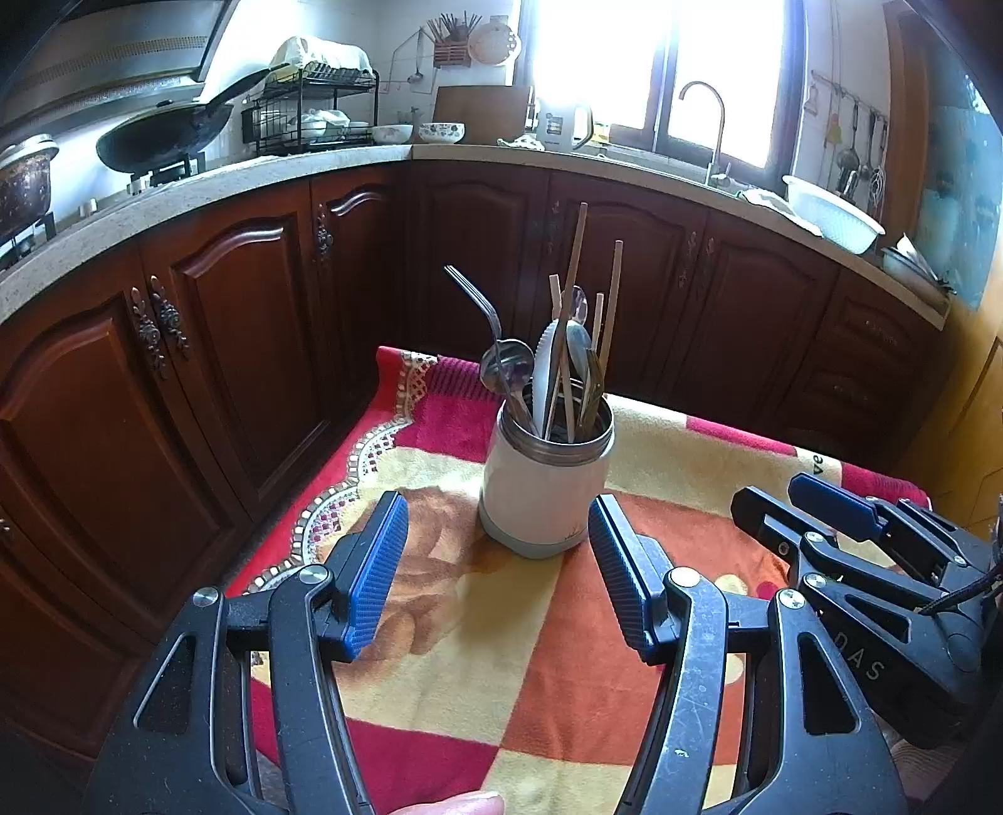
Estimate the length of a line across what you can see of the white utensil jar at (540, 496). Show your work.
True size ≈ 13.7 cm
Edge pixels: (527, 557), (561, 400)
Size in the image = sqrt((561 - 527)^2 + (557 - 400)^2) = 161 px
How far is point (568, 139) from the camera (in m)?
1.074
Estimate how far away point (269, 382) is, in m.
0.720
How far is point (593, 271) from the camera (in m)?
0.967
